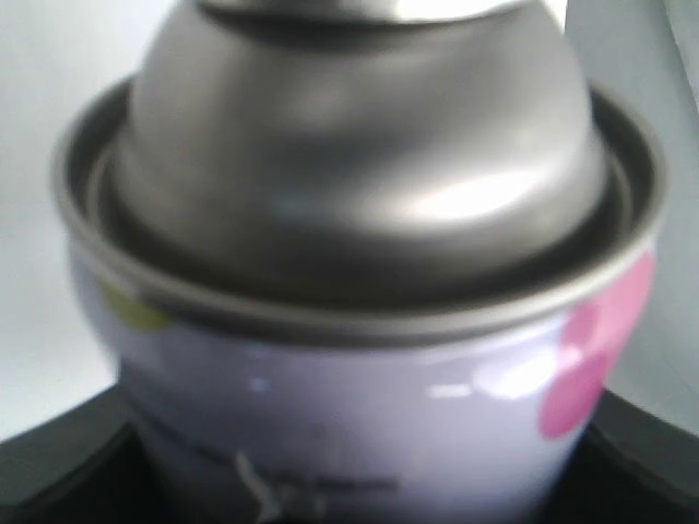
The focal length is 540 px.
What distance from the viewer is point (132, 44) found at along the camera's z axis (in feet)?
0.560

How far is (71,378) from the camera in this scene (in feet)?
0.575

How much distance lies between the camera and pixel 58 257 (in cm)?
16.6

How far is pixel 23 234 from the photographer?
15.8cm

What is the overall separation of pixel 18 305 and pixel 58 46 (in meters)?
0.076

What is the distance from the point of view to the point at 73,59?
0.160 meters

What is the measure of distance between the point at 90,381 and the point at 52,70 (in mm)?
98

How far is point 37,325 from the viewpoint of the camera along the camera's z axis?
0.165 m

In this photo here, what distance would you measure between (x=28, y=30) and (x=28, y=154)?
3.4cm

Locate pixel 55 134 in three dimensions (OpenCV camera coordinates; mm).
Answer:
(-86, -31, 160)

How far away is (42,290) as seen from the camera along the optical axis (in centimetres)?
16.4

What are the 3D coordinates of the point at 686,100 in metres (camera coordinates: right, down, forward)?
(0.374, -0.154, 0.602)

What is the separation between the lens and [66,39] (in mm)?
157

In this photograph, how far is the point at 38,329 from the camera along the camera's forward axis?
166 mm

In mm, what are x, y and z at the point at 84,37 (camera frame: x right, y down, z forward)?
(-78, -60, 161)
